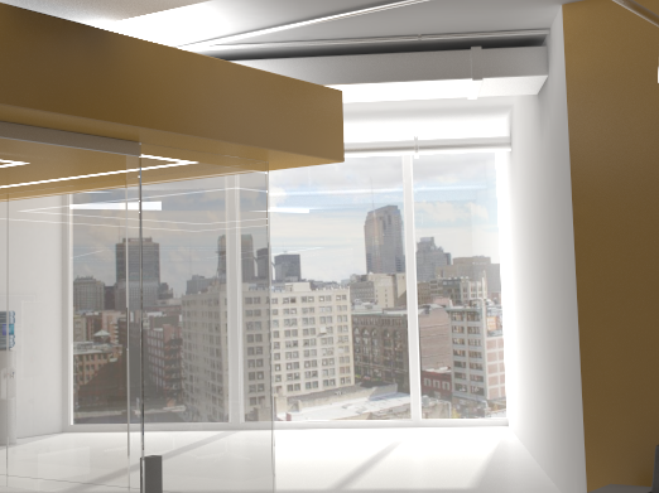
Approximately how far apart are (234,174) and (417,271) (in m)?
8.11

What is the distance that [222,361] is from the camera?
990cm

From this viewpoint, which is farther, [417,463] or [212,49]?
[417,463]

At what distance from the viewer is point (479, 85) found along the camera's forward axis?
444 inches

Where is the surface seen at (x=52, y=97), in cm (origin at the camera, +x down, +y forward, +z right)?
(-104, 773, -194)

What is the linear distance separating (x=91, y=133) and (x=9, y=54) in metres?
1.29

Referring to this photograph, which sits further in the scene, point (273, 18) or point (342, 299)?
point (342, 299)

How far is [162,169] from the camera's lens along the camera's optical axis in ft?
30.7

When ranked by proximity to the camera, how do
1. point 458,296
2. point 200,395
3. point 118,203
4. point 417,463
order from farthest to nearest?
point 458,296
point 417,463
point 200,395
point 118,203

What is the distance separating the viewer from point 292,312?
18.0 m

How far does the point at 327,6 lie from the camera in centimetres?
967

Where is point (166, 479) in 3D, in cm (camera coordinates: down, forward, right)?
(191, 922, -134)

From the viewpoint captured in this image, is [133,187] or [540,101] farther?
[540,101]

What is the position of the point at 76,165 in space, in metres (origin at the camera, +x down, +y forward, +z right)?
(-0.62, 8.57, -1.96)

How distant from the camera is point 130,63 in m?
8.40

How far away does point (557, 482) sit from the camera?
11.6 metres

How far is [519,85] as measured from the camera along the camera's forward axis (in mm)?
11438

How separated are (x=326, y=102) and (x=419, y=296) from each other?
25.3ft

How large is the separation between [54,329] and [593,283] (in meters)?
4.50

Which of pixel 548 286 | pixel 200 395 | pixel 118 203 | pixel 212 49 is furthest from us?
pixel 548 286

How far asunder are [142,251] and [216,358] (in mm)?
1296

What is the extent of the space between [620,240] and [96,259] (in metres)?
4.34

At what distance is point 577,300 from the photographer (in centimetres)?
970
